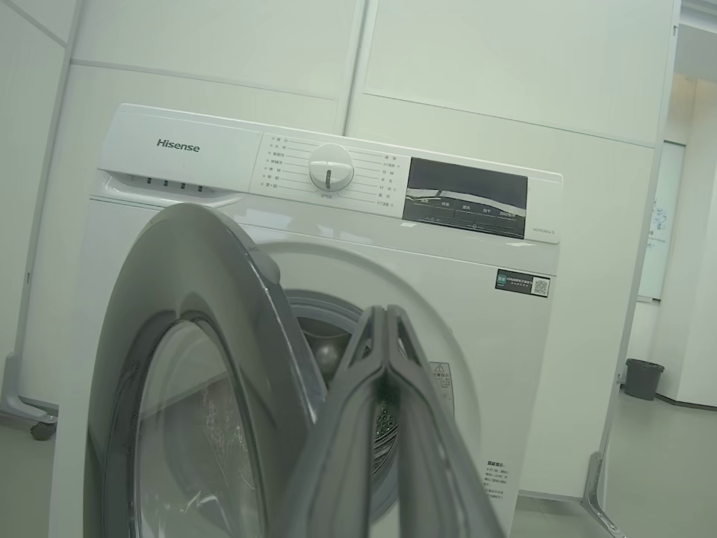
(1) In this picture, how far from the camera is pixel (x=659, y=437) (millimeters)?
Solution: 1964 millimeters
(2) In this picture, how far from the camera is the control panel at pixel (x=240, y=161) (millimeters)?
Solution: 460 millimeters
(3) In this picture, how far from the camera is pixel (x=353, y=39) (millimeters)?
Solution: 1045 millimeters
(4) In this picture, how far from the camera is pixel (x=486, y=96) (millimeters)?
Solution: 1025 millimeters
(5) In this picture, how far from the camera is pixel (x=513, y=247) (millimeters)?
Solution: 444 millimeters
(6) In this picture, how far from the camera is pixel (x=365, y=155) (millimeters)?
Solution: 460 millimeters
